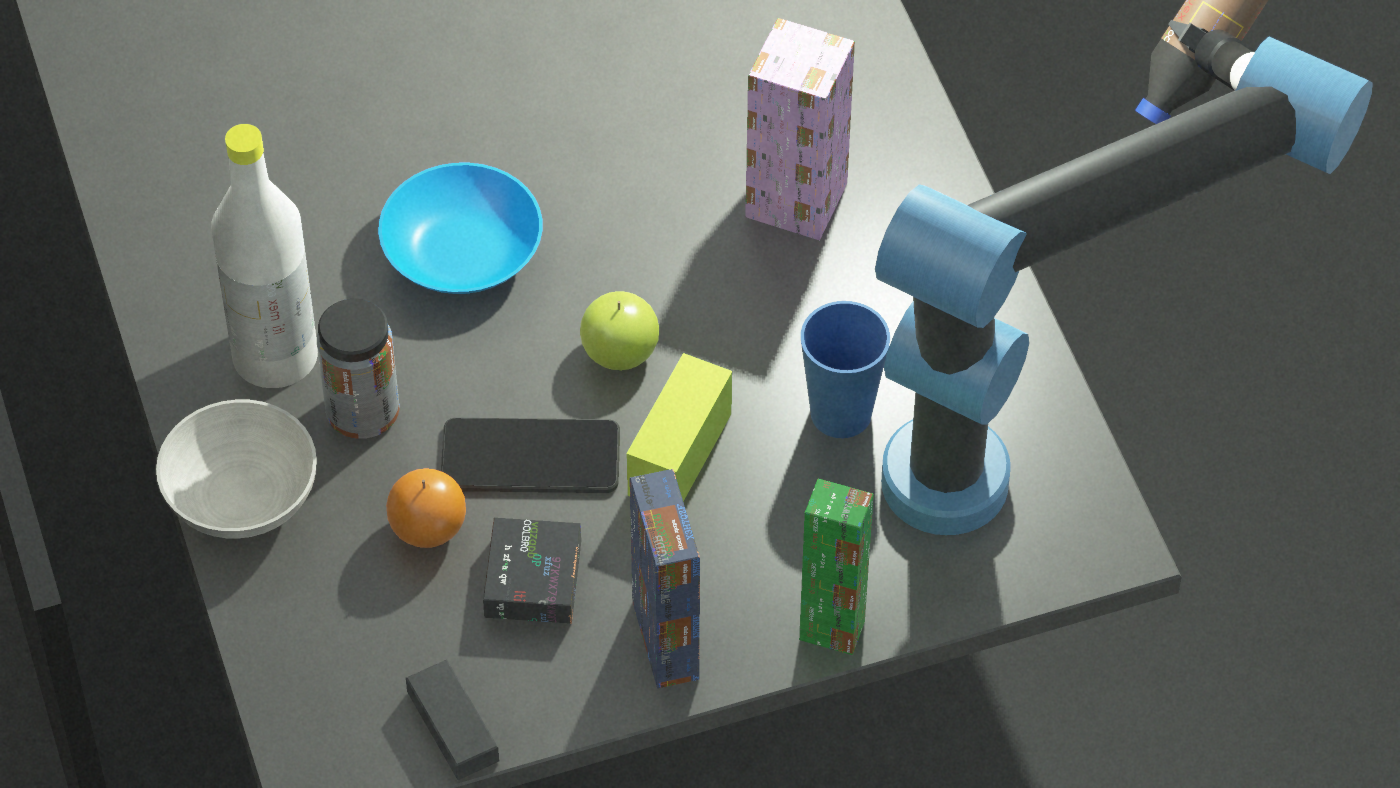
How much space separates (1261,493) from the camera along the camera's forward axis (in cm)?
422.2

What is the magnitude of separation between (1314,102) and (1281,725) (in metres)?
1.06

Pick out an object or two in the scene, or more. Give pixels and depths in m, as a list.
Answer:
- box (532,570): 3.294 m
- bowl (460,227): 3.539 m

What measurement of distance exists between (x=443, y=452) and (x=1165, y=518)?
1.09 m

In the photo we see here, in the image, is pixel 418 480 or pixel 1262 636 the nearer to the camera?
pixel 418 480

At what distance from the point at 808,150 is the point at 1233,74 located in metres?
0.38

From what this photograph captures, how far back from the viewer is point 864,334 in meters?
3.37

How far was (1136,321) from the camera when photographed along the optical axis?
4356 mm

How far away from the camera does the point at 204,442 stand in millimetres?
3383

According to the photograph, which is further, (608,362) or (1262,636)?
(1262,636)

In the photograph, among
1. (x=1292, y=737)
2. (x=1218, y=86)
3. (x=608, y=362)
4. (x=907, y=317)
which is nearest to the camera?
(x=907, y=317)

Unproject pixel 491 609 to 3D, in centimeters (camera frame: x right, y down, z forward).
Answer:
(-17.6, 18.2, 328.9)

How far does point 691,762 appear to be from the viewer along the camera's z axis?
13.207 feet

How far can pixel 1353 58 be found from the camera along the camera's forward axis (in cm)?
458.0

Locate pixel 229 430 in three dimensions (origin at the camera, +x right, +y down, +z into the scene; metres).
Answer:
(-0.408, 0.032, 3.388)

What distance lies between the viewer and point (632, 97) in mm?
3633

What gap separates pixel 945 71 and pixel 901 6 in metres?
0.87

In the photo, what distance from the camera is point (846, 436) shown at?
3.41m
